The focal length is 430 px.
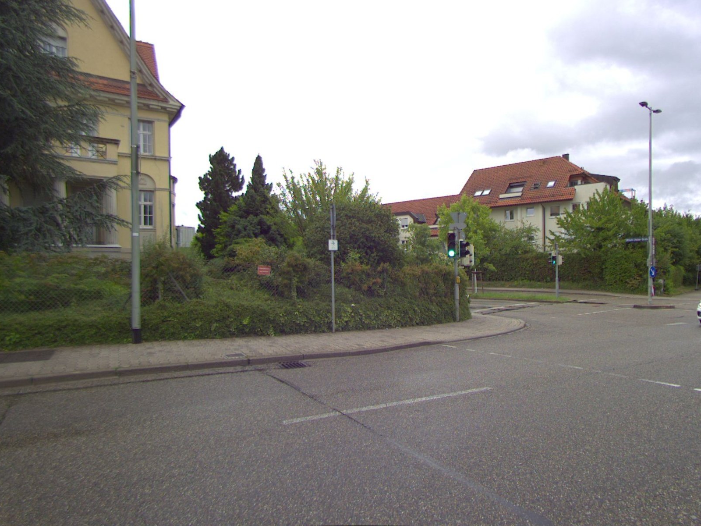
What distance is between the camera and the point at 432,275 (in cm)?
1382

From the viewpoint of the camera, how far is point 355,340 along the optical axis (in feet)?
30.7

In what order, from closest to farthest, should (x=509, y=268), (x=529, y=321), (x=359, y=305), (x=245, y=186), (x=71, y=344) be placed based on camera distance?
1. (x=71, y=344)
2. (x=359, y=305)
3. (x=529, y=321)
4. (x=245, y=186)
5. (x=509, y=268)

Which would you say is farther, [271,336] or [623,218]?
[623,218]

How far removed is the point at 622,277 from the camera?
34365 mm

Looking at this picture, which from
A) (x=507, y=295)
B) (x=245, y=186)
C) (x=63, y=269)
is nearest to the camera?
(x=63, y=269)

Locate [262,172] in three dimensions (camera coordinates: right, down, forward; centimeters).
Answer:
(-417, -409, 2052)

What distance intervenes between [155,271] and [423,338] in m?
5.96

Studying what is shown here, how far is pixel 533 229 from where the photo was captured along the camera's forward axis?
46.8 m

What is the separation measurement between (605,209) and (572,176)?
11.2m

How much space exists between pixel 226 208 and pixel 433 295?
12.5 meters

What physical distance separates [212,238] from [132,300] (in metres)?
14.4

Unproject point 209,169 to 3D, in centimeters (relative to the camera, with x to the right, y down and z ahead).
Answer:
(-720, -458, 2229)

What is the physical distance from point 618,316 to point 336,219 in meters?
11.5

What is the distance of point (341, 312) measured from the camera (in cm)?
1101

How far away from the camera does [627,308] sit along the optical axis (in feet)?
63.6

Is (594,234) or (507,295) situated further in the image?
(594,234)

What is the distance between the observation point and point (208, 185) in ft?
73.9

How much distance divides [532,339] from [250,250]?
25.8ft

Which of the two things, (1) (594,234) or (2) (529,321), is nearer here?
(2) (529,321)

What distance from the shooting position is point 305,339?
917 cm

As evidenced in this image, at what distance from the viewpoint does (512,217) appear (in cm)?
4869

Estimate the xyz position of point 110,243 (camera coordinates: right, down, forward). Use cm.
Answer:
(-1003, -78, 1832)
